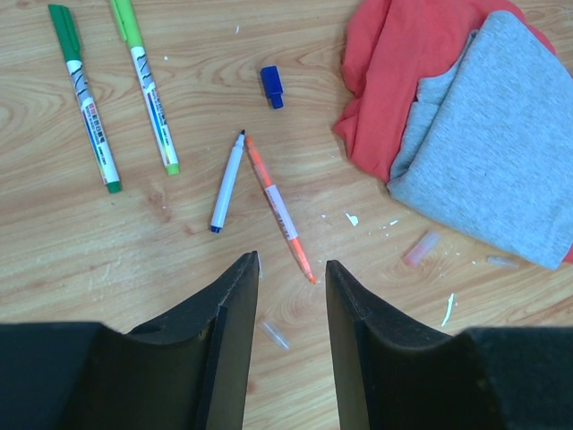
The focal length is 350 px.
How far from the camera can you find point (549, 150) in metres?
0.330

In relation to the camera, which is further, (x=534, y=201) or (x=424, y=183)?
(x=534, y=201)

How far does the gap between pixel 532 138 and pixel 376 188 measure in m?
0.153

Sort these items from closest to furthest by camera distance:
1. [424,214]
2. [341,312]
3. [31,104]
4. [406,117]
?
[341,312] → [31,104] → [406,117] → [424,214]

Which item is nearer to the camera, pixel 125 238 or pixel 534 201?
pixel 125 238

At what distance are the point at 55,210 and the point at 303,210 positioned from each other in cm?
19.3

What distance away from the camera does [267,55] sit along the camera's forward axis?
299mm

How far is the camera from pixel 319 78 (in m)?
0.311

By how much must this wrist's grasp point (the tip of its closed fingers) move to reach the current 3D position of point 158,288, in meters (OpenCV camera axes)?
(-0.106, 0.038, 0.129)

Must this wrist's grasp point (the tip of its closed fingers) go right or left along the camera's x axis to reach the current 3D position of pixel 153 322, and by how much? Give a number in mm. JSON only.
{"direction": "left", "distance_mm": 31}

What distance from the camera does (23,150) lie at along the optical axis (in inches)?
9.98

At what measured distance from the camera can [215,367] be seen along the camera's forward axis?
7.3cm

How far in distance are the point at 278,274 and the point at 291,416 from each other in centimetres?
12.7

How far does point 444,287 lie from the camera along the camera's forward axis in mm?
345

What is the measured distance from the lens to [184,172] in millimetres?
283

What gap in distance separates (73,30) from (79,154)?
8.9 centimetres

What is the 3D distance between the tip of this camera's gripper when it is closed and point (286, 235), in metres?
0.149

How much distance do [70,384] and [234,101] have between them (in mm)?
284

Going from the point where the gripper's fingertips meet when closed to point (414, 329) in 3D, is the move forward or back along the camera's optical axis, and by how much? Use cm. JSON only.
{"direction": "back", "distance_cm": 7.5}

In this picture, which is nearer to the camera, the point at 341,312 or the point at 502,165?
the point at 341,312

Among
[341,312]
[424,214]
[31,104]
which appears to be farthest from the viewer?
[424,214]

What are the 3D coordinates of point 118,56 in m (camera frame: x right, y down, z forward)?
(-0.135, -0.125, 0.269)

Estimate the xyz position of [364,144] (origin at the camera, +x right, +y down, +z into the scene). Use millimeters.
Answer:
(62, -63, 298)

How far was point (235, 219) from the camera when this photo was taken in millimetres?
293

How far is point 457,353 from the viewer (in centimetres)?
3.3

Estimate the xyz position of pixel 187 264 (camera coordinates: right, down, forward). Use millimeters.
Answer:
(-85, 38, 284)

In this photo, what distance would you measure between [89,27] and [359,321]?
30.2 cm
